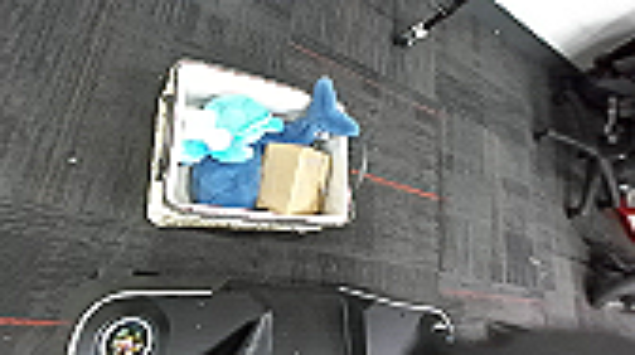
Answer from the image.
Between pixel (485,77) and the floor at (85,84), which is at greater depth? Format: JSON Answer: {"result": "pixel (485,77)"}
Need the closer of pixel (617,39) and the basket at (251,156) to the camera. Format: JSON Answer: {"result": "basket at (251,156)"}
Depth estimate for pixel (115,247), please. (in cm) Format: JSON Answer: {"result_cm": 65.2}
If I'm looking through this camera, how far away is pixel (62,66) (cm)? Format: JSON Answer: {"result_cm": 66.3}
What is the Euclidean distance between pixel (338,183) and pixel (115,247) (cm)? Format: JSON Answer: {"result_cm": 47.4}
